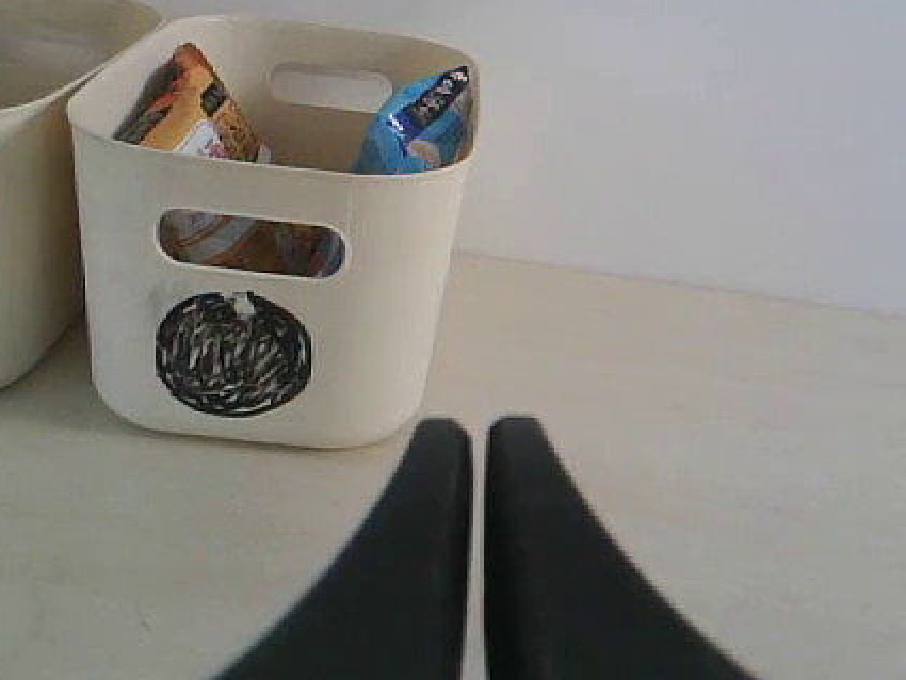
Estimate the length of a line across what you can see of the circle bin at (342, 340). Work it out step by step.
Actual size ≈ 15.6 cm
Edges: (81, 210), (449, 251)
Size in the image = √((449 - 81)² + (251 - 210)²) = 370 px
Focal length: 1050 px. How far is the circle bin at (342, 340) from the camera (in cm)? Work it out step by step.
Depth = focal length · actual size / size in the image = 1050 · 15.6 / 370 = 44.3 cm
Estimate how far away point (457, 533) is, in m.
0.090
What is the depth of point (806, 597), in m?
0.440
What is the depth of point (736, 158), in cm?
67.2
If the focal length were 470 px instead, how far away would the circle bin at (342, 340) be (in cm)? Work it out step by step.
Depth = focal length · actual size / size in the image = 470 · 15.6 / 370 = 19.8 cm
